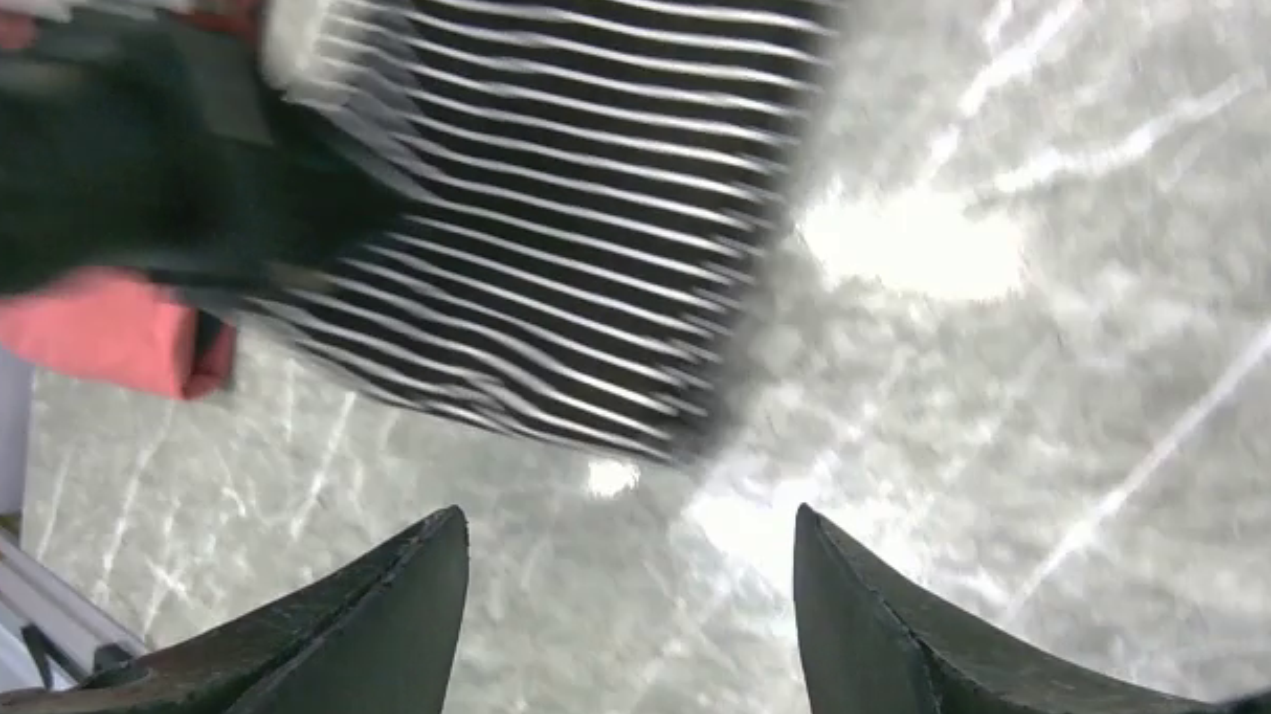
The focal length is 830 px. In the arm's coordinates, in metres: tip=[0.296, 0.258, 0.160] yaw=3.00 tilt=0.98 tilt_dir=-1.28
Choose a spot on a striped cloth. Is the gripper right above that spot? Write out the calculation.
Striped cloth: pixel (585, 99)
Going straight down, the gripper lands at: (880, 475)
Error right in the picture ≈ -0.109 m
Error up in the picture ≈ 0.141 m
Picture right, in the arm's axes = (cos(yaw), sin(yaw)) = (cos(3.00), sin(3.00)) = (-0.990, 0.141)
Picture up, in the arm's axes = (-sin(yaw), cos(yaw)) = (-0.141, -0.990)
Move = error right × picture right + error up × picture up = -0.109 × (-0.990, 0.141) + 0.141 × (-0.141, -0.990) = (0.088, -0.155) m
Target = tip + move = (0.296, 0.258) + (0.088, -0.155) = (0.384, 0.103) m
Distance to move = √(0.088² + (-0.155)²) = 0.178 m
Lined up (within 0.02 m)? 0.178 ≥ 0.02, so no
